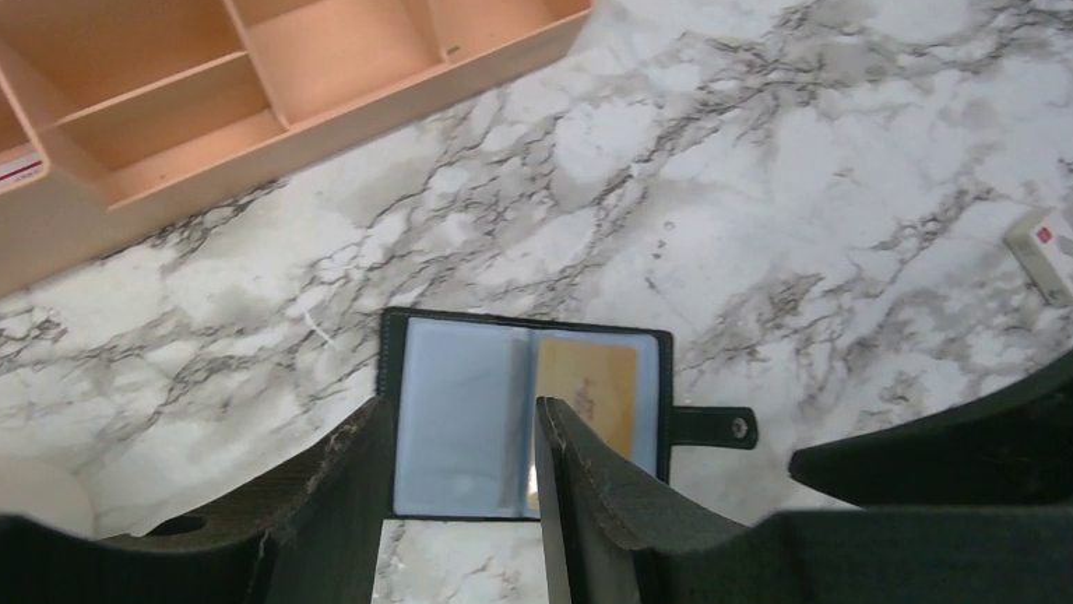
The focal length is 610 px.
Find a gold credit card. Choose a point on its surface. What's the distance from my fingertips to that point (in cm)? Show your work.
Where the fingertips would meet: pixel (466, 411), depth ≈ 14.9 cm
Gold credit card: pixel (587, 372), depth ≈ 31.1 cm
Forward = object depth − fingertip depth = 31.1 − 14.9 = 16.2 cm
Right of the fingertips ≈ 5.4 cm
Down from the fingertips ≈ 0.1 cm
Distance = √(forward² + right² + down²) = √(16.2² + 5.4² + 0.1²) = 17.1 cm
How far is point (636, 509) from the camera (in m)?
0.08
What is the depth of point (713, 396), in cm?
33.7
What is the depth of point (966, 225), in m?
0.38
